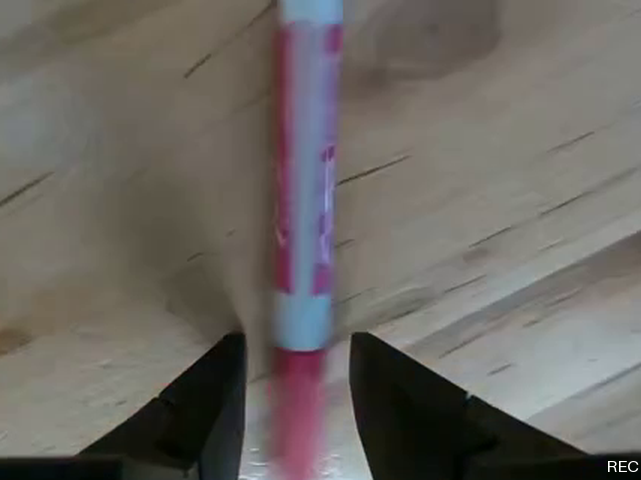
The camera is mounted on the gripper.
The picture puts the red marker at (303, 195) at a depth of 9.9 cm.
